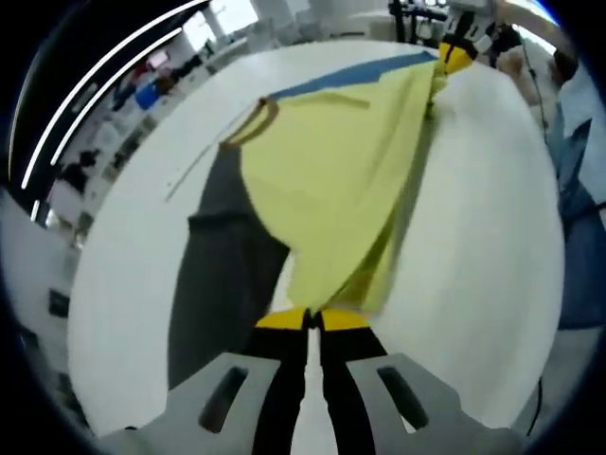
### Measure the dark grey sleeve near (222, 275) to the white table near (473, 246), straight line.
23.9 centimeters.

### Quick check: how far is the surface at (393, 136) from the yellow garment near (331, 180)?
7.6 centimeters.

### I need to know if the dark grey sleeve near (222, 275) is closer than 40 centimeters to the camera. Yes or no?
Yes.

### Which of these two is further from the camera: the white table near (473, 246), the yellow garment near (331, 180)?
The yellow garment.

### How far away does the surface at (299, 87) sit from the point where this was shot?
32.9 centimeters.

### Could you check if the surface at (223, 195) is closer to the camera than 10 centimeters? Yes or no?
No.

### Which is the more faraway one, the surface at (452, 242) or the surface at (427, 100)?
The surface at (427, 100).

